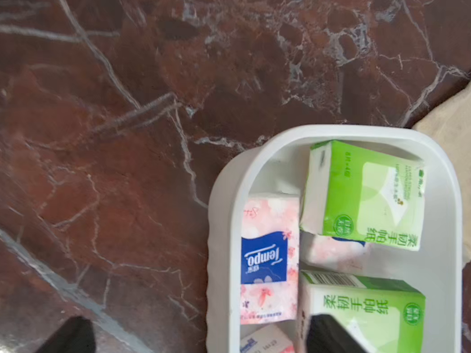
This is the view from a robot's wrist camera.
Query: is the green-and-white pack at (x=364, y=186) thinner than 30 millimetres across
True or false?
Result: false
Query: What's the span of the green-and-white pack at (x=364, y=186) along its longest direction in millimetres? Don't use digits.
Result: seventy-four millimetres
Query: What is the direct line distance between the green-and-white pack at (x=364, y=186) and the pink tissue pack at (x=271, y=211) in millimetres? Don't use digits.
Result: fifty-five millimetres
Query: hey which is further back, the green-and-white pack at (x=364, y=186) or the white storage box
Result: the green-and-white pack
